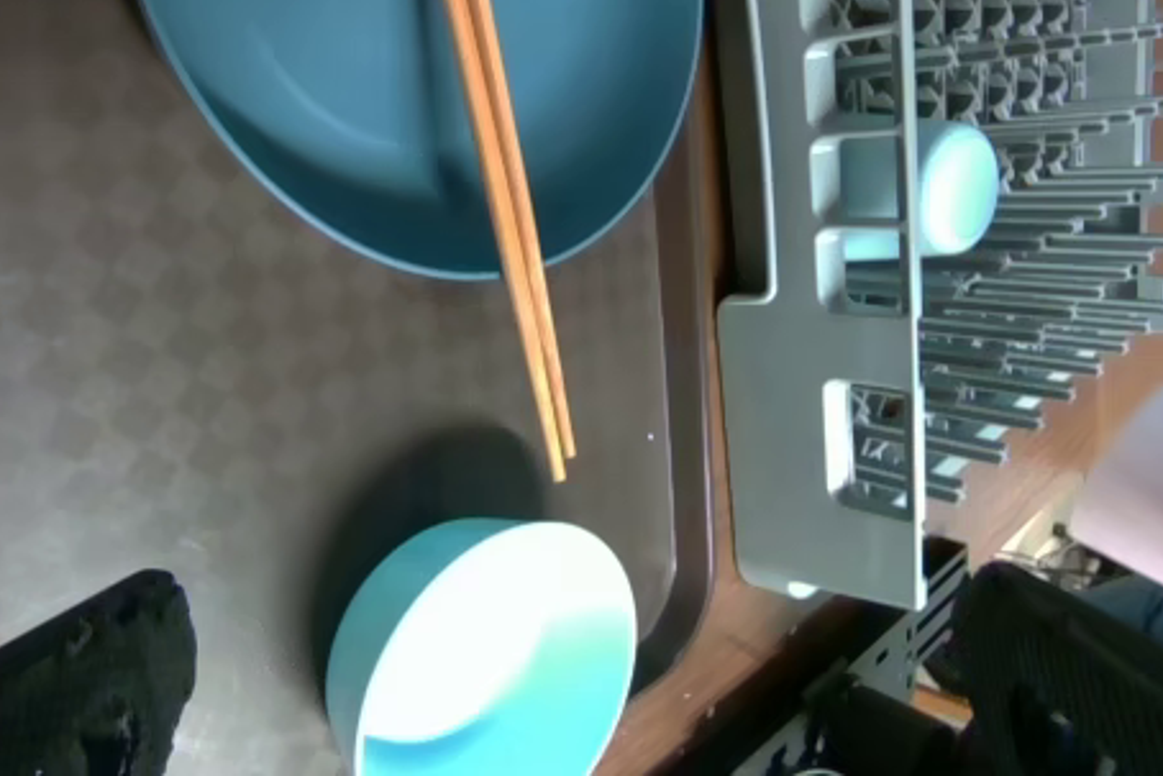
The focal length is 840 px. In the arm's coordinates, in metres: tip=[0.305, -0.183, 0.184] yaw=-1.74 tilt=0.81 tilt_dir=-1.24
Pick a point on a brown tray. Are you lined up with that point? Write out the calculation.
Brown tray: at (160, 390)
Where the gripper would land, going straight down: (108, 381)
Error right in the image ≈ 0.014 m
Error up in the image ≈ -0.004 m
Image right, in the arm's axes = (cos(yaw), sin(yaw)) = (cos(-1.74), sin(-1.74)) = (-0.168, -0.986)
Image up, in the arm's axes = (-sin(yaw), cos(yaw)) = (0.986, -0.168)
Move = error right × image right + error up × image up = 0.014 × (-0.168, -0.986) + (-0.004) × (0.986, -0.168) = (-0.006, -0.013) m
New position = tip + move = (0.305, -0.183) + (-0.006, -0.013) = (0.299, -0.196) m
Length of the move = √((-0.006)² + (-0.013)²) = 0.014 m
Lined up (within 0.02 m)? 0.014 < 0.02, so yes
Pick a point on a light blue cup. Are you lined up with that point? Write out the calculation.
Light blue cup: at (485, 644)
Where the gripper would land, going straight down: (108, 381)
Error right in the image ≈ 0.131 m
Error up in the image ≈ -0.122 m
Image right, in the arm's axes = (cos(yaw), sin(yaw)) = (cos(-1.74), sin(-1.74)) = (-0.168, -0.986)
Image up, in the arm's axes = (-sin(yaw), cos(yaw)) = (0.986, -0.168)
Move = error right × image right + error up × image up = 0.131 × (-0.168, -0.986) + (-0.122) × (0.986, -0.168) = (-0.142, -0.109) m
New position = tip + move = (0.305, -0.183) + (-0.142, -0.109) = (0.163, -0.292) m
Length of the move = √((-0.142)² + (-0.109)²) = 0.179 m
Lined up (within 0.02 m)? 0.179 ≥ 0.02, so no
